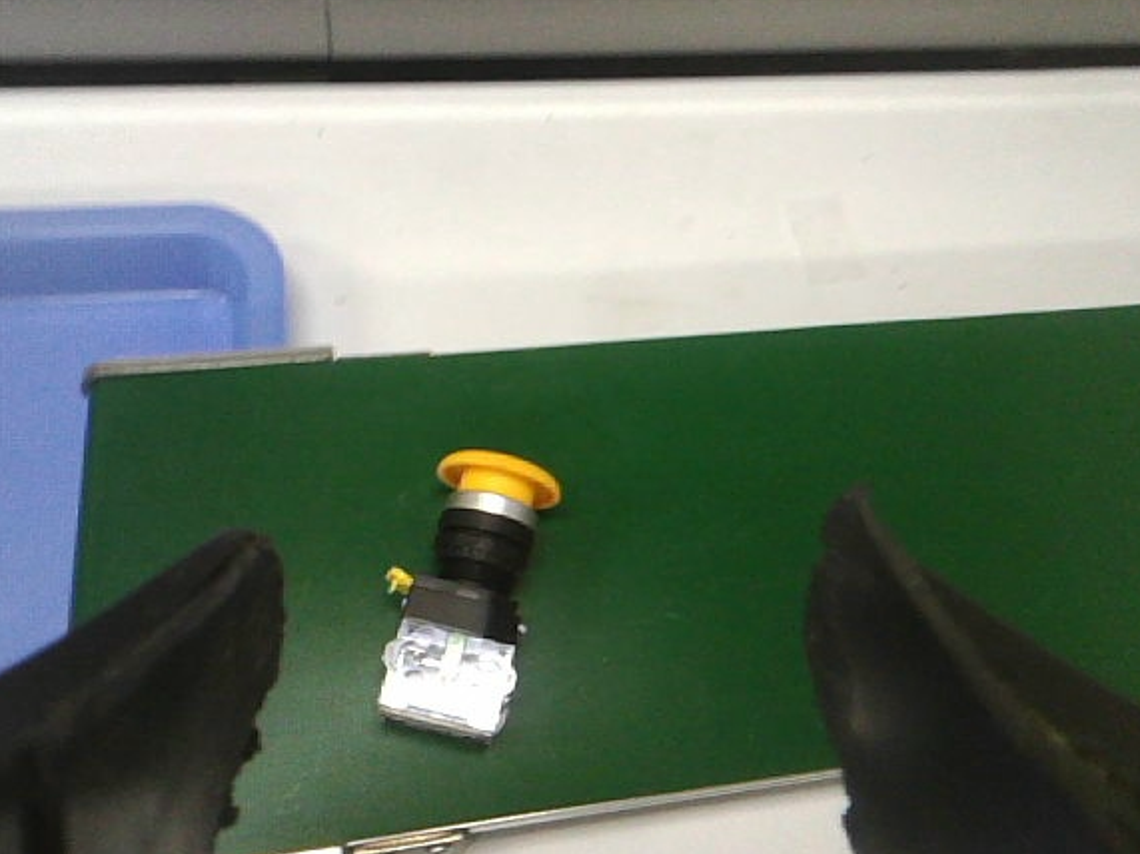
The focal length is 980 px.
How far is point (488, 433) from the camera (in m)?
0.323
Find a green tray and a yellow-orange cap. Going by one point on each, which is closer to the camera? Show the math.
Green tray: pixel (1023, 443), depth ≈ 34.4 cm
Yellow-orange cap: pixel (472, 469), depth ≈ 30.0 cm
Comparison: 30.0 < 34.4
Answer: yellow-orange cap
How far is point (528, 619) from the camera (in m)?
0.298
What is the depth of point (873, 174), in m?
0.480
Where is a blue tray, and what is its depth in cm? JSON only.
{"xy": [28, 296], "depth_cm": 38.9}
